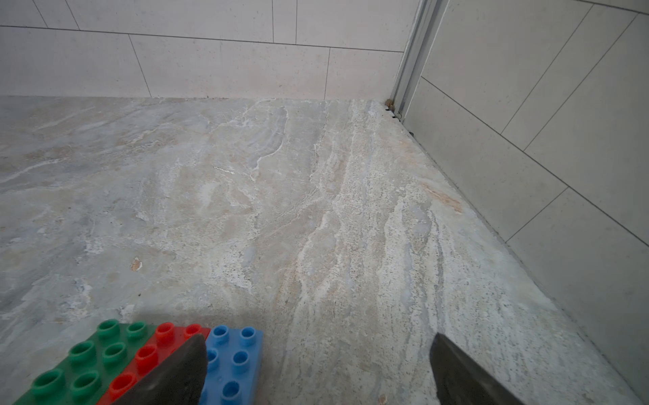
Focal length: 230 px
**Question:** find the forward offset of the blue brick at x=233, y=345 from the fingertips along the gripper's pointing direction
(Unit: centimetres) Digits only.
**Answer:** 2.3

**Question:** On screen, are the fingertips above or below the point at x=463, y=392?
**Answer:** above

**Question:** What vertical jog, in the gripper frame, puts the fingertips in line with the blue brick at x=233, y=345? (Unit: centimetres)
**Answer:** 3.4 down

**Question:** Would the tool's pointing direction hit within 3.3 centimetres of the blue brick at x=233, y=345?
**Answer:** nope

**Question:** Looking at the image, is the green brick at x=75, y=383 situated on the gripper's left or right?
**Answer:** left

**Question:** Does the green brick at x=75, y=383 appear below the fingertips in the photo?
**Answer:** yep

